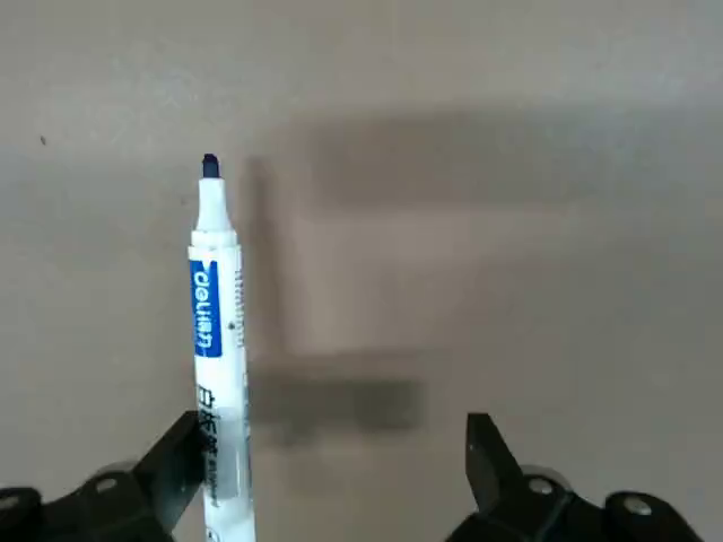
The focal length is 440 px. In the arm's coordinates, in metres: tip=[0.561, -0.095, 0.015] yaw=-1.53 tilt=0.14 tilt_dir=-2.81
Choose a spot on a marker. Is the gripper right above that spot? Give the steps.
Marker: at (218, 373)
Going straight down, the gripper lands at: (341, 396)
Gap right in the image ≈ -0.032 m
Gap up in the image ≈ 0.032 m
Image right, in the arm's axes = (cos(yaw), sin(yaw)) = (cos(-1.53), sin(-1.53)) = (0.041, -0.999)
Image up, in the arm's axes = (-sin(yaw), cos(yaw)) = (0.999, 0.041)
Move = gap right * image right + gap up * image up = -0.032 * (0.041, -0.999) + 0.032 * (0.999, 0.041) = (0.031, 0.033) m
Target = tip + move = (0.561, -0.095) + (0.031, 0.033) = (0.592, -0.062) m
Length of the move = sqrt(0.031^2 + 0.033^2) = 0.045 m
Lined up (within 0.02 m)? 0.045 >= 0.02, so no
